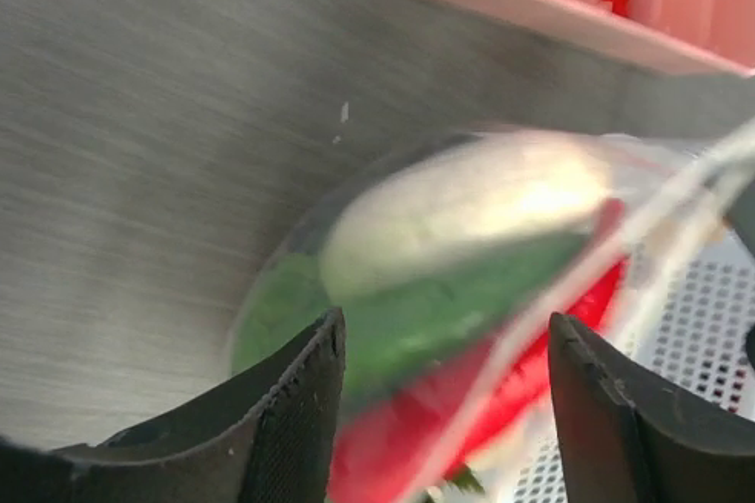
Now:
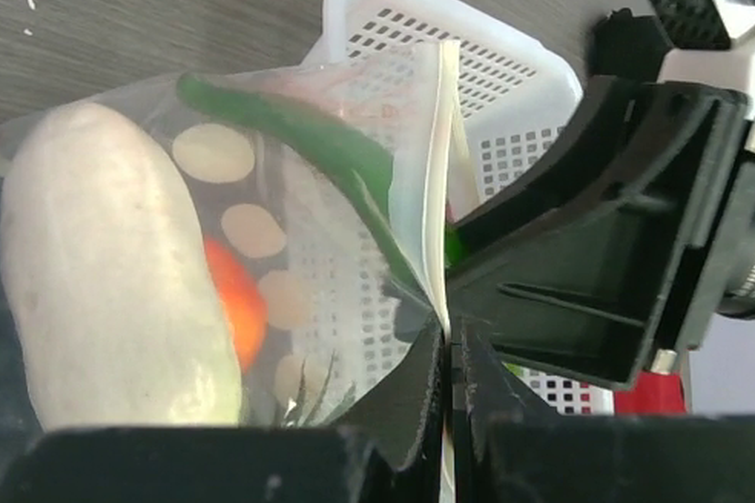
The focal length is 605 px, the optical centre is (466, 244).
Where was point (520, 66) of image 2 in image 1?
hidden
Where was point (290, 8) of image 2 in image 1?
[539, 119]
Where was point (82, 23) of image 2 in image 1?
[375, 131]
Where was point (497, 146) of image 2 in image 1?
[693, 269]
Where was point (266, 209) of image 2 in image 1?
hidden
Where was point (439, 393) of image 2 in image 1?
on the gripper
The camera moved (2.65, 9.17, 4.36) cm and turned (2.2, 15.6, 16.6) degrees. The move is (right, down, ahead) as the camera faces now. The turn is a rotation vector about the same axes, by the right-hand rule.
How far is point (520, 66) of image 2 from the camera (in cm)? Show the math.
Match in image 1: hidden, so can't triangulate
Estimated depth ~ 46.4 cm
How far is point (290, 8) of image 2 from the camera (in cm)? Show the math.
Match in image 1: (539, 119)
Lens distortion: small
With the camera's turn undone = (539, 119) rotated by (-2.2, -15.6, -16.6) degrees = (340, 150)
Parallax in y = 150 - 8 = 142 px
Pixels from centre = 150 - 244 = -94 px
Depth = (focal length * move down - pixels from centre * move ahead) / parallax = (605 * 9.17 - (-94) * 4.36) / 142 = (5547.85 - (-409.84)) / 142 = 5957.69 / 142 = 42.0 cm
